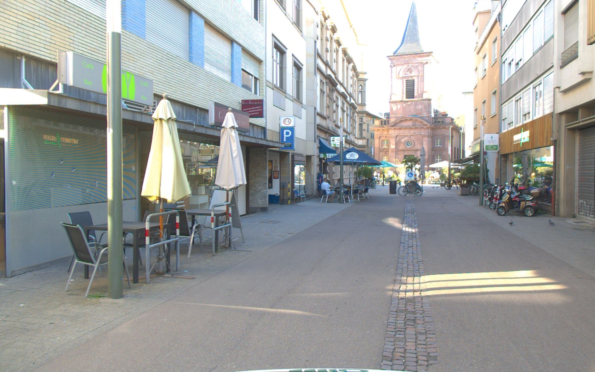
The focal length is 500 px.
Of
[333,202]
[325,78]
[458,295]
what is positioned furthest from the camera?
[325,78]

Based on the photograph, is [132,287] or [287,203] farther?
[287,203]

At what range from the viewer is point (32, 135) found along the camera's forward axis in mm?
7816

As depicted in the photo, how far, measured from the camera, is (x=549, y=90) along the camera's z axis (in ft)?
65.3

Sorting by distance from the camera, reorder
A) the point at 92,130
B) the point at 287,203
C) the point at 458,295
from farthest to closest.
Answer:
the point at 287,203 > the point at 92,130 > the point at 458,295

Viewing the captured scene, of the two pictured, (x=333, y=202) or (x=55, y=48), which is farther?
(x=333, y=202)

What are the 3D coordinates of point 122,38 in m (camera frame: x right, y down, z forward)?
(-2.28, -1.73, 6.32)

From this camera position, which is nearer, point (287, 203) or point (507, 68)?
point (287, 203)

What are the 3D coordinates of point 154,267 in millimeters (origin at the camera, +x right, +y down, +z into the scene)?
(-2272, 1236, 7691)

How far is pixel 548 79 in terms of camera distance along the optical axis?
19982mm

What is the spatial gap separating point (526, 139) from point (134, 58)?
18.9 meters

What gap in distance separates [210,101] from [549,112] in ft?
44.0

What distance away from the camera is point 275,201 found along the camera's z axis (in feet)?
84.1

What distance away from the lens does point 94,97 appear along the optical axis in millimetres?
9513

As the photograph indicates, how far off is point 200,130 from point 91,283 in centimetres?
604

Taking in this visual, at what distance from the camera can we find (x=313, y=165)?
32.0 metres

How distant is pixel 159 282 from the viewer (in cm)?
722

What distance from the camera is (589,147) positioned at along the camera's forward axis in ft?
56.5

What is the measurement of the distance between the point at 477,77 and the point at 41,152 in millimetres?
38765

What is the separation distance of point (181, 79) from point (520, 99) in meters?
18.9

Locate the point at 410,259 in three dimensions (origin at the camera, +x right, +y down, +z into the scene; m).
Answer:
(2.14, 1.44, 9.92)

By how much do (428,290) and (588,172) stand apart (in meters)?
13.2

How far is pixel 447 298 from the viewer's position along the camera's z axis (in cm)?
662
